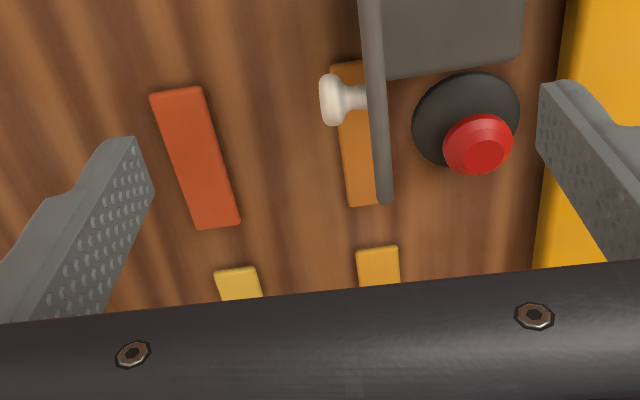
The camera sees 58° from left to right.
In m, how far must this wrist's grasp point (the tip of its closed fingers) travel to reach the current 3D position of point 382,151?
0.023

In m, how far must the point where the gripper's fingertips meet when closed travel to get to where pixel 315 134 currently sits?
0.178

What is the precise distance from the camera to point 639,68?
30.2 centimetres

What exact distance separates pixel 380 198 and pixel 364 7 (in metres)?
0.066

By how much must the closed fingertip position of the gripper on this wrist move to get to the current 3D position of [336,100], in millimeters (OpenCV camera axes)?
(0, -13, 7)

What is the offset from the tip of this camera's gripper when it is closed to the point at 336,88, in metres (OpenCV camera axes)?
(0.000, -0.016, 0.007)

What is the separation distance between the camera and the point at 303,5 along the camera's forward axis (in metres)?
0.292

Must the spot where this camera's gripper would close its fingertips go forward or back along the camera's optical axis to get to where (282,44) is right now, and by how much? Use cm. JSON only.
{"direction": "forward", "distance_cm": 14.1}

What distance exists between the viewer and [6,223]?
365 millimetres

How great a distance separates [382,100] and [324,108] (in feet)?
0.057

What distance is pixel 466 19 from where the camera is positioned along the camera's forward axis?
255mm

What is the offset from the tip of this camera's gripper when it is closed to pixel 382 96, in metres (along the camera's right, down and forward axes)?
(0.014, -0.014, 0.006)

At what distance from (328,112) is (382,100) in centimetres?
1.6

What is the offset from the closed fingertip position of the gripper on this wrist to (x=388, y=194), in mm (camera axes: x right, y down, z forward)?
(18, 15, 29)

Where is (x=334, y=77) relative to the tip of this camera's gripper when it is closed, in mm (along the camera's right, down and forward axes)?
(0, -20, 9)

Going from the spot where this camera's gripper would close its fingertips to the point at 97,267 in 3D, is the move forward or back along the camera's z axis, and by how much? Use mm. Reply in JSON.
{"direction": "back", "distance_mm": 32}

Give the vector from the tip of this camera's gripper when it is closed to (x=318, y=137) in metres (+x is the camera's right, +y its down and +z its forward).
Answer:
(-0.005, -0.020, 0.178)

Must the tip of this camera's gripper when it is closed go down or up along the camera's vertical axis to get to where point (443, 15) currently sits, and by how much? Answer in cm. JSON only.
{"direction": "up", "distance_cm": 6.5}

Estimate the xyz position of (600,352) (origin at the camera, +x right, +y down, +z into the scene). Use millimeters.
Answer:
(31, 17, 64)

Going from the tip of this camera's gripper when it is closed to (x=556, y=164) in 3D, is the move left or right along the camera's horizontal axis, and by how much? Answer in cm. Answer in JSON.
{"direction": "right", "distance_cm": 5.5}
